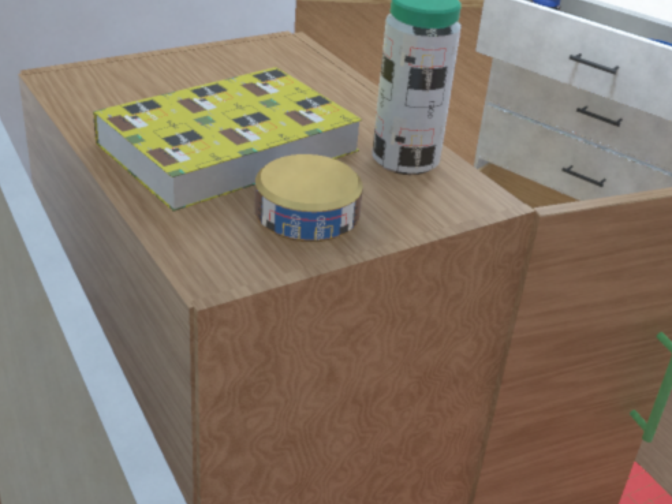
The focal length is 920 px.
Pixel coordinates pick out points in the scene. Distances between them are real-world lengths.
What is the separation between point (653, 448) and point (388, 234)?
1600 mm

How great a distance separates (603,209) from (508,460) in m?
0.305

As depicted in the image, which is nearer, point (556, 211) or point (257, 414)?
point (257, 414)

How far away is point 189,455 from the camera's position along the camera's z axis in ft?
2.372

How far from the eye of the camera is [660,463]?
2.059 meters

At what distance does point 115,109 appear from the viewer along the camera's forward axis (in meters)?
0.800

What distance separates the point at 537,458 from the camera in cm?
96.7

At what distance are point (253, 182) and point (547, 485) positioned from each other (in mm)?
492

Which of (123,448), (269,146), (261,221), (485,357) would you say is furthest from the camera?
(485,357)

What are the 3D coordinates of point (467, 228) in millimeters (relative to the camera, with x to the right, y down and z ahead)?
(107, -19, 741)

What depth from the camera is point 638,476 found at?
1139mm

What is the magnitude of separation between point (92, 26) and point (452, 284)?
1075mm

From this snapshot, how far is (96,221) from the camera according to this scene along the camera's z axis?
795 mm

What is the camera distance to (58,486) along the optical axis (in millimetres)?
715

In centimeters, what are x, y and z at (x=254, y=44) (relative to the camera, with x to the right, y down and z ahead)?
(-9.1, -23.3, 102.8)

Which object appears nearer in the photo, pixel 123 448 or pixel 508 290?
pixel 123 448

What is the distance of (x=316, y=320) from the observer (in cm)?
69.9
